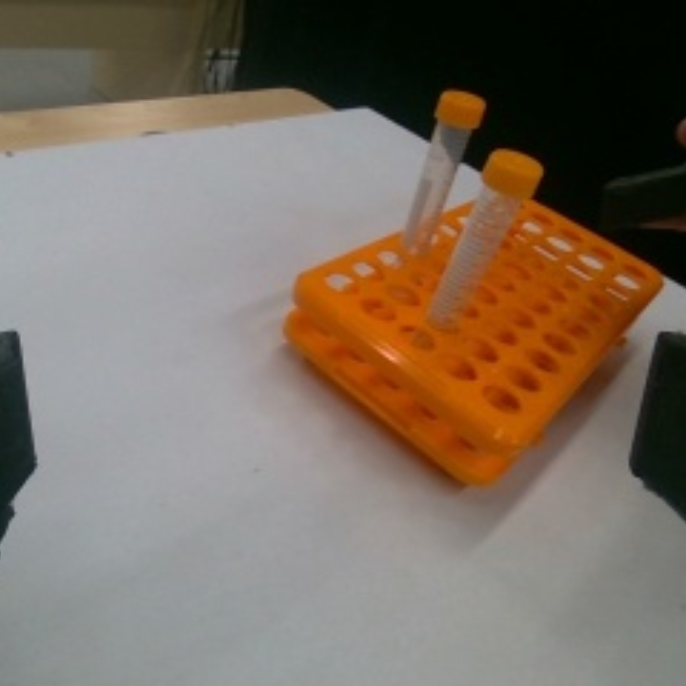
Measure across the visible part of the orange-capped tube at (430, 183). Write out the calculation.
Physical span ≈ 8.1 cm
Endpoints: (405, 247), (466, 94)
Span in the image = √((466 - 405)² + (247 - 94)²) = 165 px
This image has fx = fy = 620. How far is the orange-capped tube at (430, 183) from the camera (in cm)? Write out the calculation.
Depth = focal length × physical span / span in the image = 620 × 8.1 / 165 = 30.4 cm
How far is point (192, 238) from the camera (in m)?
0.386
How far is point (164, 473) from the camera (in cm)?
25.1
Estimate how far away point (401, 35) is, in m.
1.288
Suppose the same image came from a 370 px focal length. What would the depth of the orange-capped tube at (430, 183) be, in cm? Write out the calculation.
Depth = focal length × physical span / span in the image = 370 × 8.1 / 165 = 18.2 cm
